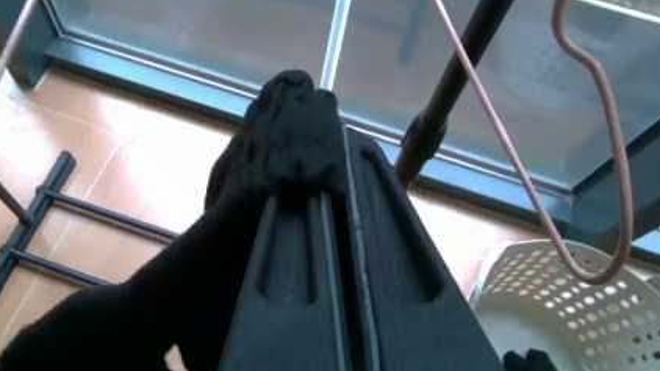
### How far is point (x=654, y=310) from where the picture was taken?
around 100.9 centimeters

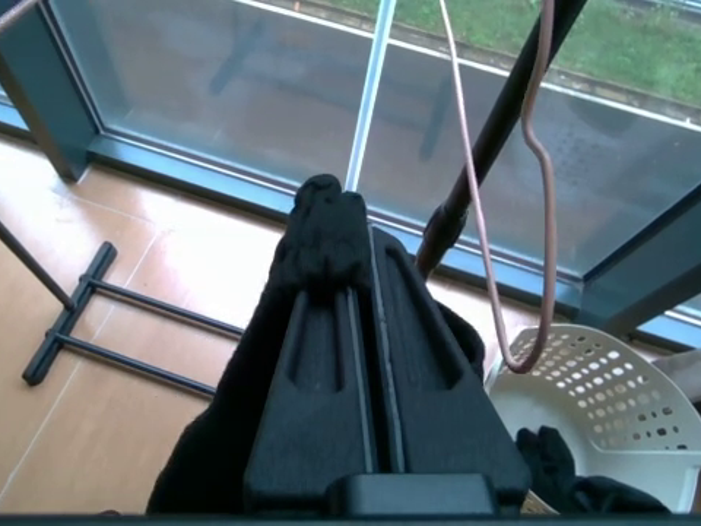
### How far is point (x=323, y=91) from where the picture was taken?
around 106.7 centimeters

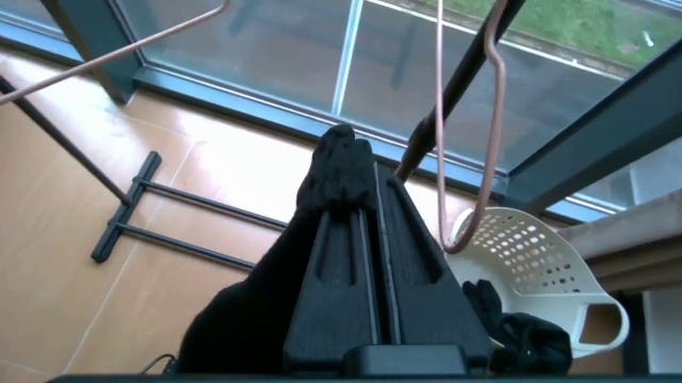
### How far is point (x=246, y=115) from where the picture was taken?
around 131.7 centimeters

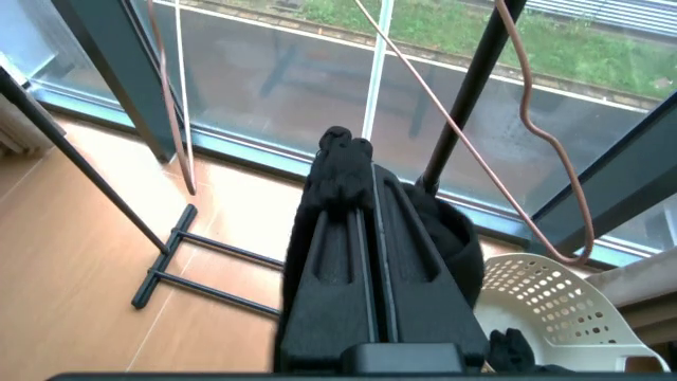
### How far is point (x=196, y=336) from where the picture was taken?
around 110.9 centimeters

